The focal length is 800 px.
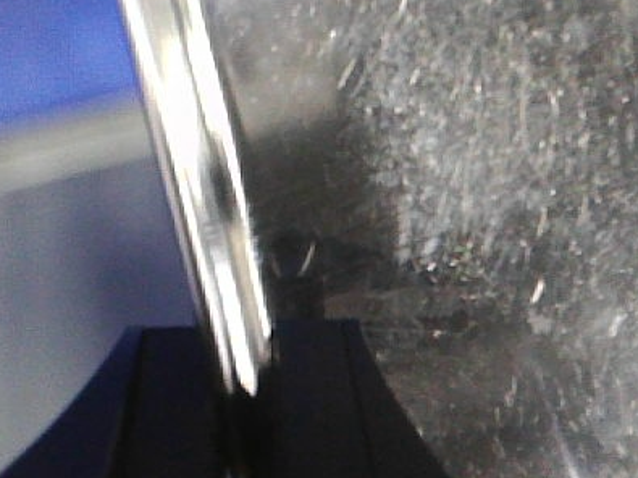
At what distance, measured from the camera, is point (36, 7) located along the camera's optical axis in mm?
245

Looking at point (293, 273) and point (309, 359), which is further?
point (293, 273)

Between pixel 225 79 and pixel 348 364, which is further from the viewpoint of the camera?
pixel 225 79

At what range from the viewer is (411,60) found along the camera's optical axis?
0.14 m

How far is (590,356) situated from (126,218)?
0.17 metres

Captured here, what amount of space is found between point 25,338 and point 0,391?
18 mm

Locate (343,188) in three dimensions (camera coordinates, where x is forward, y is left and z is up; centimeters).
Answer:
(13.6, -0.4, 0.9)

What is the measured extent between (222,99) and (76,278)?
15.4 centimetres

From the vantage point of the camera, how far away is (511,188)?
0.465ft

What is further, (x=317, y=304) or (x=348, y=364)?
(x=317, y=304)

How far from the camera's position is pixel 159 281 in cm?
27.2

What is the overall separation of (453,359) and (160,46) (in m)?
0.07

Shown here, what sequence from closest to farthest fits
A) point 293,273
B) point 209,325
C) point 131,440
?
point 131,440 → point 209,325 → point 293,273

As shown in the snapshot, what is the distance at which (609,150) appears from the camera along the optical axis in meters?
0.14

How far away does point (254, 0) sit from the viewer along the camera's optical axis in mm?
132

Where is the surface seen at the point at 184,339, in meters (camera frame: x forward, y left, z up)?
(0.100, 0.017, -0.013)

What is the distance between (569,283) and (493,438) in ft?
0.10

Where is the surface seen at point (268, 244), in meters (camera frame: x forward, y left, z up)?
(0.129, 0.008, -0.001)

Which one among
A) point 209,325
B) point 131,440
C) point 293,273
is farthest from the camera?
point 293,273

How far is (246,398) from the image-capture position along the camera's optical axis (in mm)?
98

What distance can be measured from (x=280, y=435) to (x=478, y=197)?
72 millimetres

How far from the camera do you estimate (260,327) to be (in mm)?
118

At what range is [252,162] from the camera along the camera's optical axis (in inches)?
5.13
